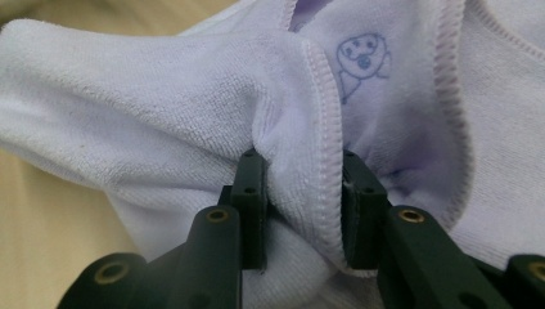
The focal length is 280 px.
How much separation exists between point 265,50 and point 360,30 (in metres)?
0.040

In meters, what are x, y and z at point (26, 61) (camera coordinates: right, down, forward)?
(-0.123, -0.047, 0.140)

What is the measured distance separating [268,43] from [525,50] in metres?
0.139

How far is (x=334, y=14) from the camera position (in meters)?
0.124

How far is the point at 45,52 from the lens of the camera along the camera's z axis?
0.469 ft

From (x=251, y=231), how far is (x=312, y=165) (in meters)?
0.027

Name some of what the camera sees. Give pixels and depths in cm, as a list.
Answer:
- towel [302,169]: 8.9 cm

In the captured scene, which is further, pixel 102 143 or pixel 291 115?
pixel 102 143

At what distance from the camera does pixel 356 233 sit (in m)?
0.079

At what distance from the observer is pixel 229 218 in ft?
0.234

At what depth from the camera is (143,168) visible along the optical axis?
12.3cm

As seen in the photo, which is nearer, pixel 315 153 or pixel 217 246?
pixel 217 246

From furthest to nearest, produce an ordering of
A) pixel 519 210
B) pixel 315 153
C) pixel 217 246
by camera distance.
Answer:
pixel 519 210
pixel 315 153
pixel 217 246

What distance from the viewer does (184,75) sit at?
13.0 cm

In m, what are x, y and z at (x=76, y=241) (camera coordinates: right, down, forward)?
(-0.103, 0.045, 0.146)

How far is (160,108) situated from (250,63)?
0.042 meters

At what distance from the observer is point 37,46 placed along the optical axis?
0.478 ft

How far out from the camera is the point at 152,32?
8.95 inches
